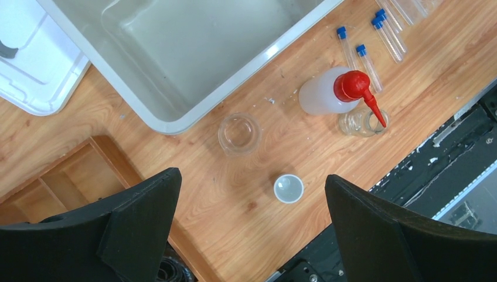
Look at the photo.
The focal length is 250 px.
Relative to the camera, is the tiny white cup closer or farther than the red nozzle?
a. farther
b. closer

a

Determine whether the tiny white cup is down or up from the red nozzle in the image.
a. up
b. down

b

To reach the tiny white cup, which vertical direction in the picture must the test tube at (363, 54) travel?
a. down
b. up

a

